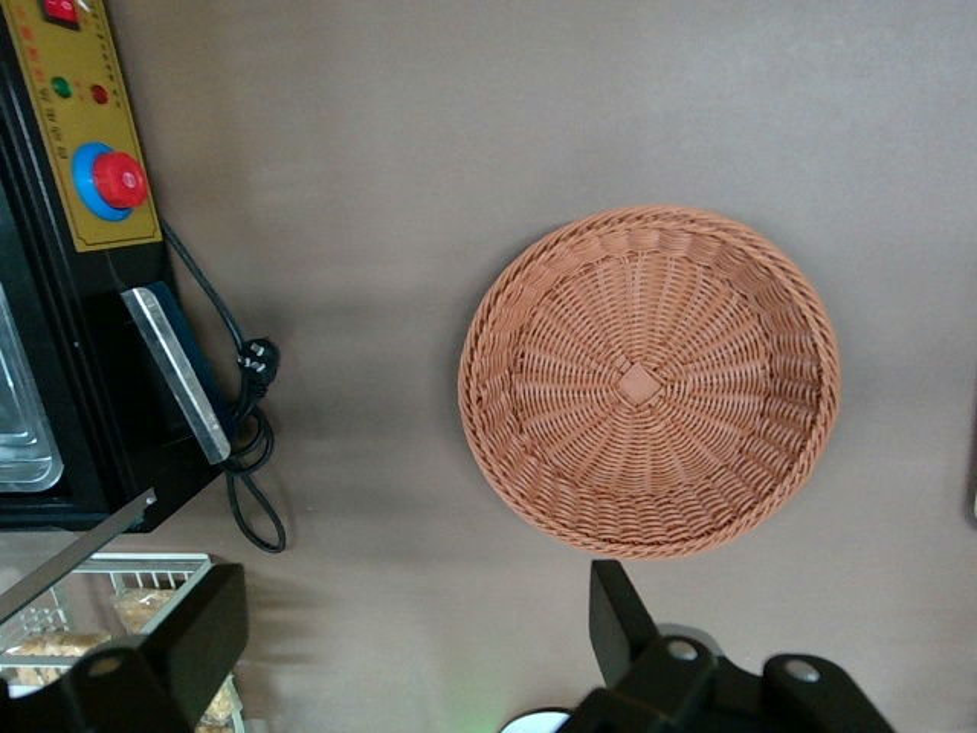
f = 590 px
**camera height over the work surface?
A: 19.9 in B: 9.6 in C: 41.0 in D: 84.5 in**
A

